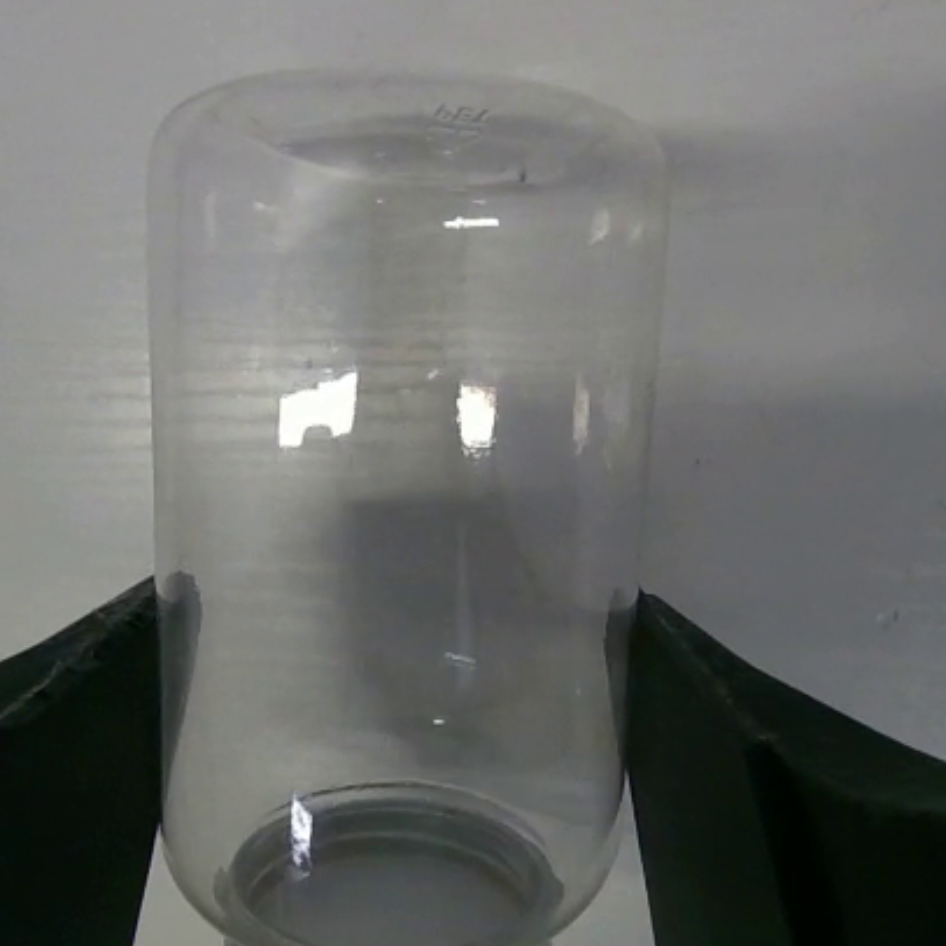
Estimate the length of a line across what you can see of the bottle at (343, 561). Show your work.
Physical size ≈ 9.3 cm
Edge pixels: (157, 561), (637, 561)
Apparent size = 637 − 157 = 480 px
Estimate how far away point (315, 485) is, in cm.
16.3
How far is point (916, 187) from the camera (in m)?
0.146
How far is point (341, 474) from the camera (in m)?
0.162
